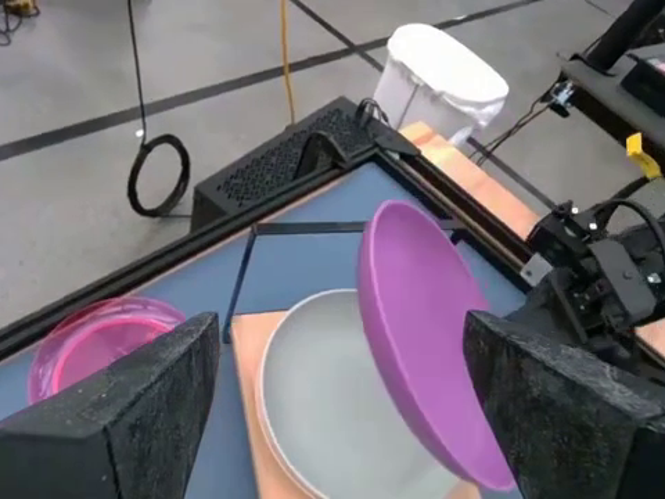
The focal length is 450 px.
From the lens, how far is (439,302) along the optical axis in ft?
1.199

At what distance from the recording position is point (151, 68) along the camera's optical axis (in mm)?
2090

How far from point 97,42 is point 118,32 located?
0.141m

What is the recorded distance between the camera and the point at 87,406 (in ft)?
0.191

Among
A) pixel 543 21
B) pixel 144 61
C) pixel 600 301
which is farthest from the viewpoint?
pixel 543 21

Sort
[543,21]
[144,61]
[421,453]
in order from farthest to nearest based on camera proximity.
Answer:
[543,21], [144,61], [421,453]

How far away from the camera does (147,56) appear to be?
2.135m

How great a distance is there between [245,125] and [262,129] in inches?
3.06

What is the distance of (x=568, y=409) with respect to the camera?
0.242ft

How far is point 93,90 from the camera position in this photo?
1.925 m

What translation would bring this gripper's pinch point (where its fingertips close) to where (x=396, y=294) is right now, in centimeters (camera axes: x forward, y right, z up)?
(20.9, 4.0, -1.2)

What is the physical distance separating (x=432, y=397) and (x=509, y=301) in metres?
0.386

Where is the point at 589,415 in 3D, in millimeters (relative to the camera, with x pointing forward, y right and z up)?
(69, 39, -25)

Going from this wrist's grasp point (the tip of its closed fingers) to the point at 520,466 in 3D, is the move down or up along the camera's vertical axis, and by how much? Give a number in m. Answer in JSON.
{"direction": "down", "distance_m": 0.022}

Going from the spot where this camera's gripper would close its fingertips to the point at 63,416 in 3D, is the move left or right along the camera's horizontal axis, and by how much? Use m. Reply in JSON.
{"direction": "left", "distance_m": 0.040}

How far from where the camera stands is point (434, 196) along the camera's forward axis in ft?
2.285

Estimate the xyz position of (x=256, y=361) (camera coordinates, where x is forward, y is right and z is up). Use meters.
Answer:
(0.419, -0.072, -0.105)

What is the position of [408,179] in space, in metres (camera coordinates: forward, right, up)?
(0.705, 0.116, 0.109)

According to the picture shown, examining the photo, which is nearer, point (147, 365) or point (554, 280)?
point (147, 365)

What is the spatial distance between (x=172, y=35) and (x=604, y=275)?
250.4cm

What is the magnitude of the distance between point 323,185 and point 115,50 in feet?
6.591

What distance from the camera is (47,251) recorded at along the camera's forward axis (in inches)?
56.41

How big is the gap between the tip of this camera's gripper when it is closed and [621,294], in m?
0.252

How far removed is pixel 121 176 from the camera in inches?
66.91

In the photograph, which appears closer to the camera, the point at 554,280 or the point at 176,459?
the point at 176,459

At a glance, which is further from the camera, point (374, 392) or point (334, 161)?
point (334, 161)

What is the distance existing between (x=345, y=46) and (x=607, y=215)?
2.653m
